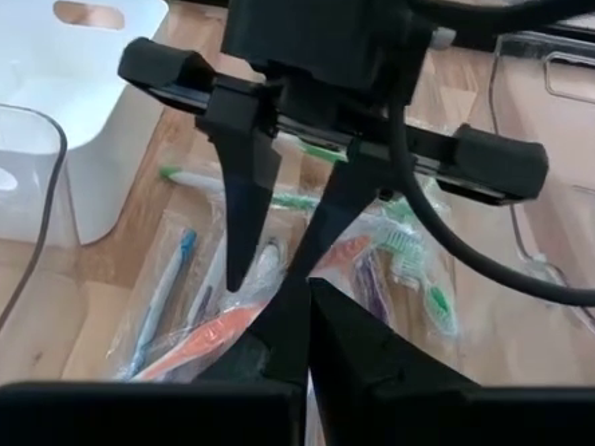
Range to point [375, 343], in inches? 2.8 inches.
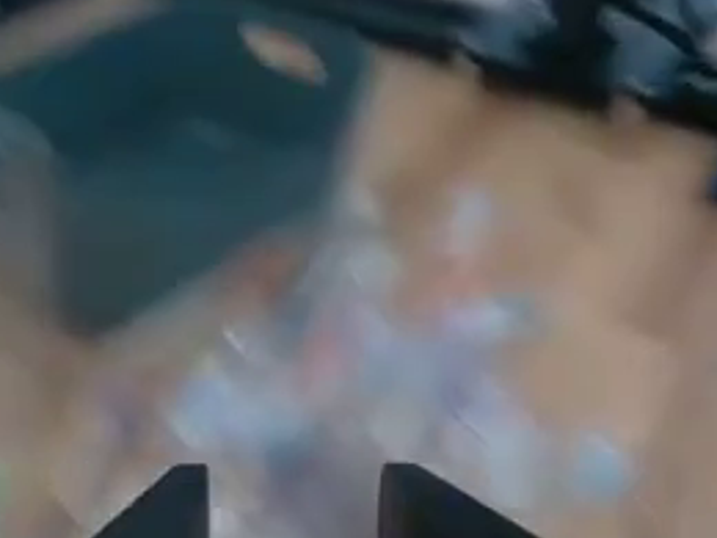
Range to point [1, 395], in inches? 14.0 inches.
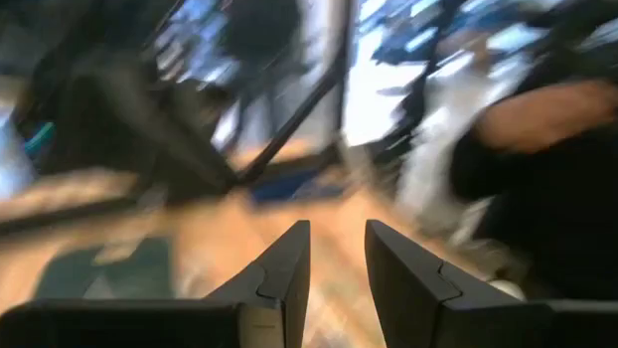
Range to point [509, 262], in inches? 17.4 inches.
